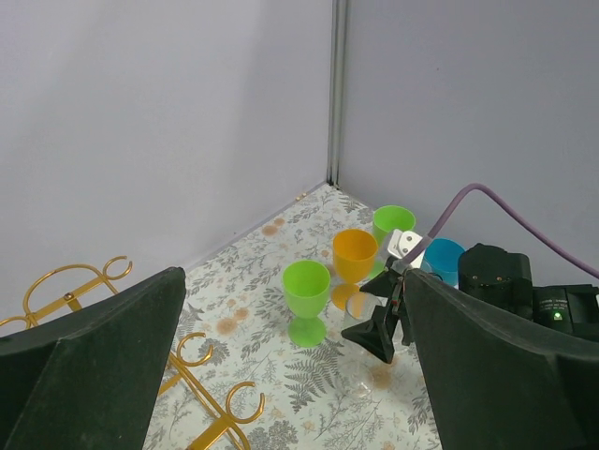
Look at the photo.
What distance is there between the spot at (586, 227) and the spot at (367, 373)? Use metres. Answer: 0.503 metres
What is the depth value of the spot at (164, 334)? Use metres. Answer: 0.129 metres
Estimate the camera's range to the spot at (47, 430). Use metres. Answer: 0.071 metres
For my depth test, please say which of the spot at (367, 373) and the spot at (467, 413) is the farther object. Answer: The spot at (367, 373)
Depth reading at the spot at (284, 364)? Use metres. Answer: 0.685 metres
